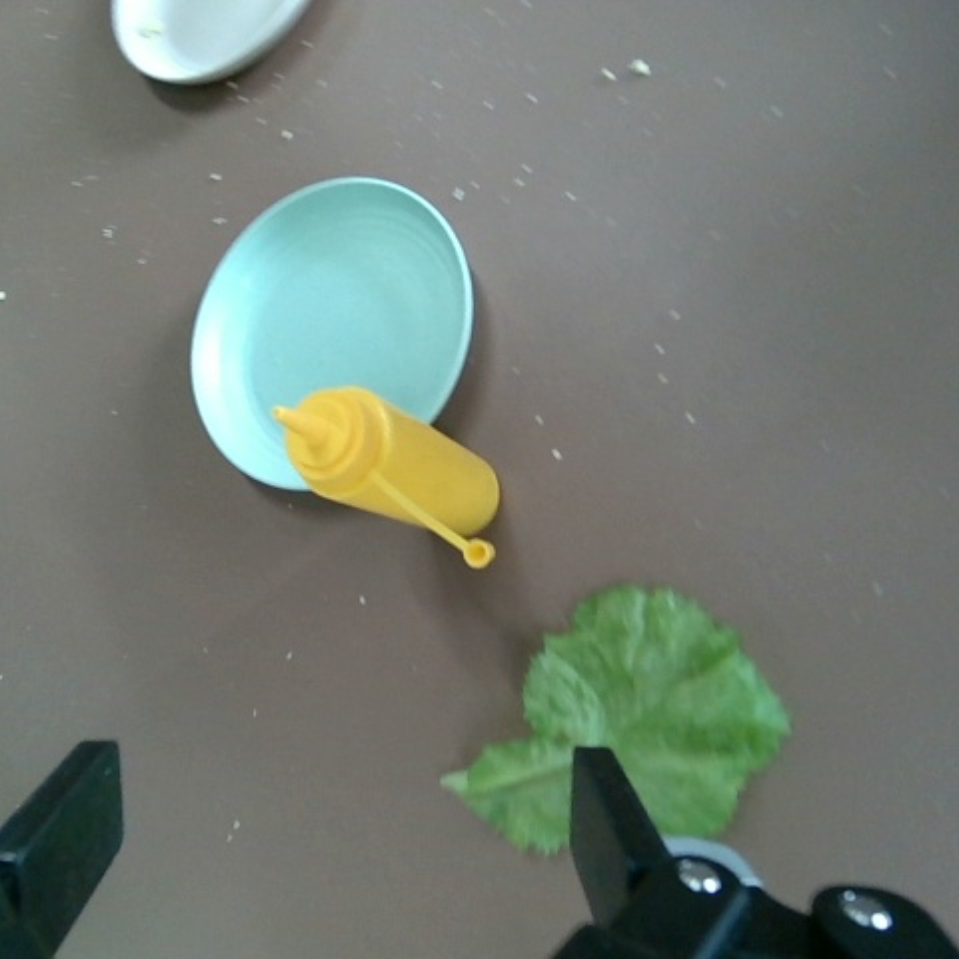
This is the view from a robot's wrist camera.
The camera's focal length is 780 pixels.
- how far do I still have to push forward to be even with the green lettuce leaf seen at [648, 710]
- Close to 0.201 m.
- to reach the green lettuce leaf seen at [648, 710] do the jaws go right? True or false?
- True.
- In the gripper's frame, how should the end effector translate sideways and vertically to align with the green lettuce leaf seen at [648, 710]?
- Move the gripper 0.131 m to the right and 0.074 m down.
